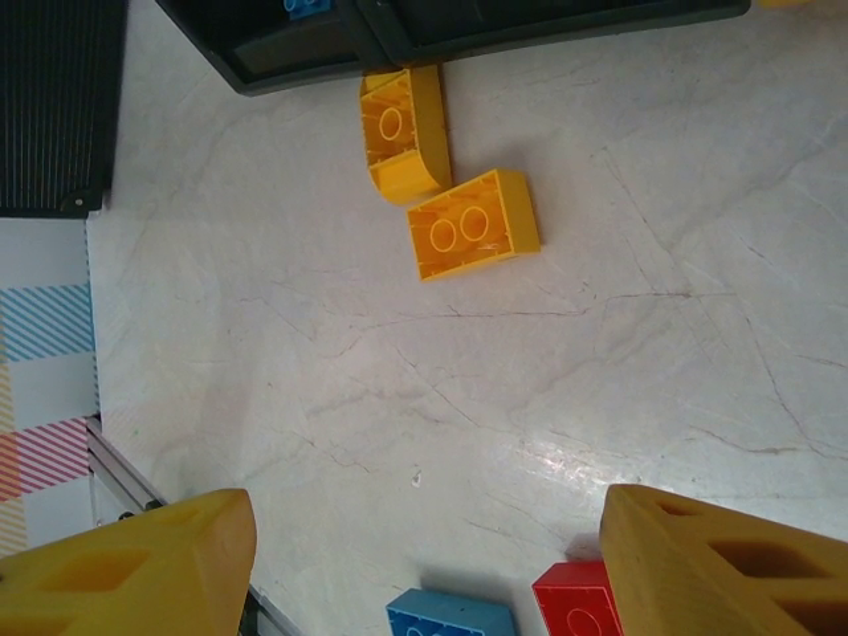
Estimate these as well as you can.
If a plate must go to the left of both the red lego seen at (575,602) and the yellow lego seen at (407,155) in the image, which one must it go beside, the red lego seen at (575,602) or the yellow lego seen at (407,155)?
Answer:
the yellow lego
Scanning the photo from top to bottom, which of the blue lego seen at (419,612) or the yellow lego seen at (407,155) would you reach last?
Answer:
the blue lego
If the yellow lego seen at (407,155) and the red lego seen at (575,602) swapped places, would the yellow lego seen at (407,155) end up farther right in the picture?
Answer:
yes
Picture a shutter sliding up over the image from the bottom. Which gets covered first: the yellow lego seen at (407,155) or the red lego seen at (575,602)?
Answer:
the red lego
